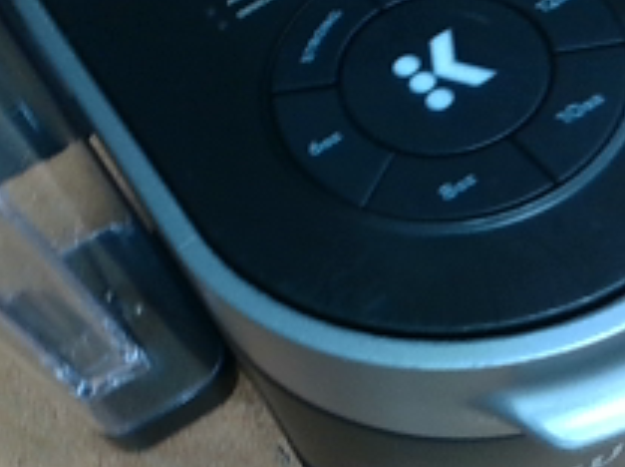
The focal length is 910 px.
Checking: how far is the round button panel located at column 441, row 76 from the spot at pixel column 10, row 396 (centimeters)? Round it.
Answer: 40
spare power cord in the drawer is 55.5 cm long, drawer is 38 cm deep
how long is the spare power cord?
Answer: 55.5 cm
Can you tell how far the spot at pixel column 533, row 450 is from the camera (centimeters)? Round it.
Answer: 18
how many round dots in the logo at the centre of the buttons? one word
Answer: three
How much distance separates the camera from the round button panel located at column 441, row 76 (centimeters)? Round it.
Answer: 17
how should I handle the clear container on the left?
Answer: Hold it gently by the sides and keep it upright in case there's liquid inside.
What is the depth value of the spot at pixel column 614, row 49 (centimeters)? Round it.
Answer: 17
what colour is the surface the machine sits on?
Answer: brown, wood-like
